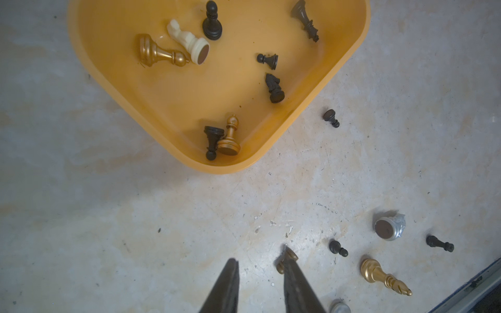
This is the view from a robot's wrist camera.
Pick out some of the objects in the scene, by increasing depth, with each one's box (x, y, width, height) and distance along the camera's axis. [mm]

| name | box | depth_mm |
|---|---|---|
| gold chess piece | [139, 34, 50, 33] | 165 |
| white chess piece | [167, 19, 43, 46] | 172 |
| gold chess piece | [217, 114, 24, 41] | 176 |
| black chess piece | [204, 126, 20, 35] | 178 |
| black chess piece | [202, 0, 20, 40] | 185 |
| black chess piece | [265, 73, 20, 30] | 201 |
| gold chess piece | [276, 246, 23, 28] | 204 |
| black chess piece | [257, 53, 21, 17] | 205 |
| yellow plastic bin | [68, 0, 302, 174] | 212 |
| black chess piece | [291, 0, 28, 42] | 214 |
| black chess piece | [323, 109, 17, 19] | 223 |
| black chess piece | [329, 240, 19, 17] | 225 |
| gold chess piece | [360, 258, 52, 38] | 232 |
| black chess piece | [426, 235, 28, 17] | 272 |

